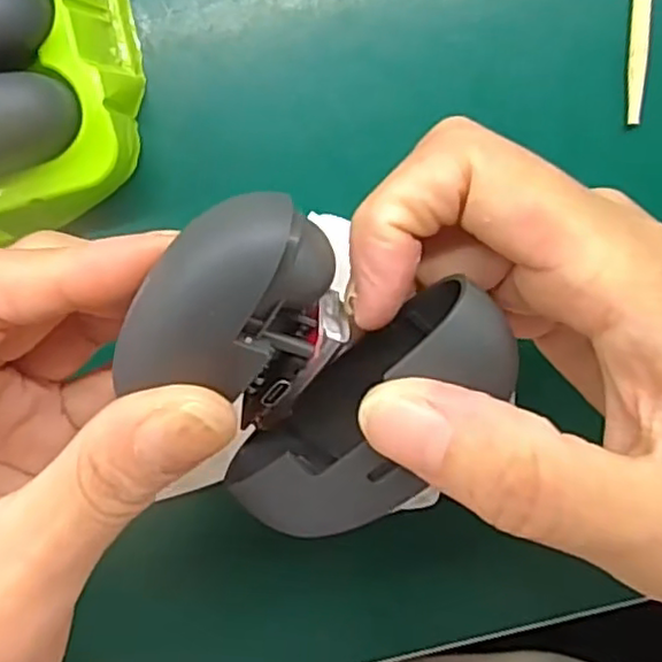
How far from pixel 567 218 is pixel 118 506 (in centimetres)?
10.0

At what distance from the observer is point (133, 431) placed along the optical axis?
13.6 cm

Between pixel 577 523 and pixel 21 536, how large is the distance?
10.0 cm

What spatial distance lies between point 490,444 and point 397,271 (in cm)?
3.6

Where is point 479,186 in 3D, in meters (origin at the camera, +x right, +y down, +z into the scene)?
(0.028, -0.028, 0.131)

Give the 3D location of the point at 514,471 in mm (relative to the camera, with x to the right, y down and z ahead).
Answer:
(31, 22, 127)

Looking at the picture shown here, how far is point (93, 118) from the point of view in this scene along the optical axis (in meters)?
0.19

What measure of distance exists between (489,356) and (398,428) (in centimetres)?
2.4

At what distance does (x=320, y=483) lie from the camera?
0.15 meters

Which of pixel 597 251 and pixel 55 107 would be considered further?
pixel 55 107

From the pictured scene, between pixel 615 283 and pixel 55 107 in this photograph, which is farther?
pixel 55 107

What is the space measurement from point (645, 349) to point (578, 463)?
0.95 inches

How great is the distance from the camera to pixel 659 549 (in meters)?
0.13

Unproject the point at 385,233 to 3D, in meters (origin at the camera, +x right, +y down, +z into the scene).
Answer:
(0.011, -0.020, 0.136)

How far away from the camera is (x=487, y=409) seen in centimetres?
13.1

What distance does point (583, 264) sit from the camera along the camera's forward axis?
0.13 metres

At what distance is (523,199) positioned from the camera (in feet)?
0.43

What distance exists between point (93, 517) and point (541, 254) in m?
0.10

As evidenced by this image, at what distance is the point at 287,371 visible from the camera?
14.1cm

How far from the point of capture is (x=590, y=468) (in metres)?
0.13
